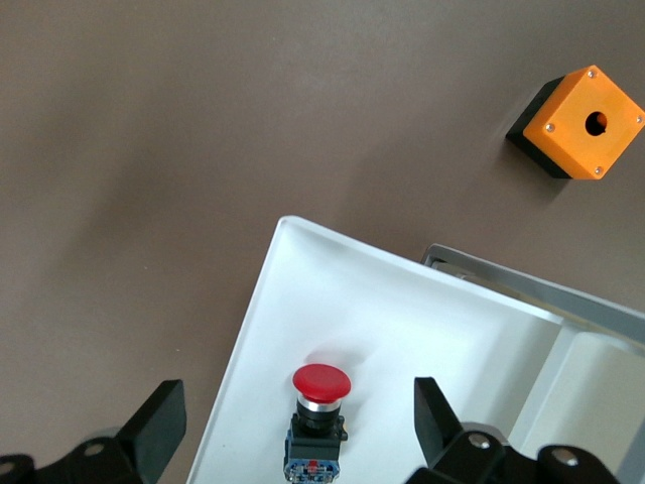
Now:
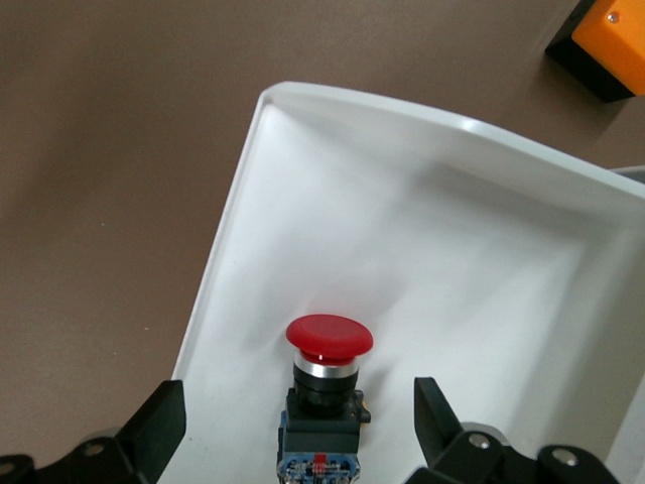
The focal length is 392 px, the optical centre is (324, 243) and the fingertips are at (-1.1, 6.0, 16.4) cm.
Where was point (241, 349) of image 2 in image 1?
[260, 386]
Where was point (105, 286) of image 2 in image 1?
[145, 316]
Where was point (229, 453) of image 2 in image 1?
[250, 456]
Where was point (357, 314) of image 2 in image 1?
[340, 365]
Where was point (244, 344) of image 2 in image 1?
[262, 382]
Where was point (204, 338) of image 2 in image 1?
[235, 378]
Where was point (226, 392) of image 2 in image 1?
[249, 415]
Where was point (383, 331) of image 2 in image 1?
[358, 378]
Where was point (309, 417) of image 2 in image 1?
[307, 436]
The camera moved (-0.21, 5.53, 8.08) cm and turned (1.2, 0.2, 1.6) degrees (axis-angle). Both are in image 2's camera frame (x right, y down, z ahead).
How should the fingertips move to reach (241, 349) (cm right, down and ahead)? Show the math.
Same point in image 1: (260, 386)
Lens distortion: small
Corrected for the turn = (260, 386) rotated by (-1.2, -0.2, -1.6) degrees = (262, 397)
Disparity in y = 397 - 349 = 48 px
Pixels from centre = 397 - 243 = 154 px
Depth = (focal length * move down - pixels from centre * move ahead) / disparity = (392 * 5.53 - 154 * 8.08) / 48 = (2167.76 - 1244.32) / 48 = 923.44 / 48 = 19.2 cm
Right of the camera = (x - centre x) * depth / focal length = (241 - 324) * 19.2 / 392 = -4.1 cm
Down from the camera = (y - centre y) * depth / focal length = (349 - 243) * 19.2 / 392 = 5.2 cm
From the fingertips = (right, down, depth) - fingertips = (-4.1, 5.2, 19.2) - (-1.1, 6.0, 16.4) = (-3.0, -0.8, 2.8) cm
Between the fingers? no
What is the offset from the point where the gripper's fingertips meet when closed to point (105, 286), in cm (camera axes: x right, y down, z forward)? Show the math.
Same point in image 1: (145, 316)
Lens distortion: small
Corrected for the turn = (145, 316) rotated by (-1.2, -0.2, -1.6) degrees = (145, 330)
Disparity in y = 330 - 286 = 44 px
Pixels from centre = 330 - 243 = 87 px
Depth = (focal length * move down - pixels from centre * move ahead) / disparity = (392 * 5.53 - 87 * 8.08) / 44 = (2167.76 - 702.96) / 44 = 1464.8 / 44 = 33.3 cm
Right of the camera ≈ -18.8 cm
Down from the camera ≈ 3.7 cm
From the fingertips = (right, down, depth) - fingertips = (-18.8, 3.7, 33.3) - (-1.1, 6.0, 16.4) = (-17.7, -2.3, 16.9) cm
Between the fingers? no
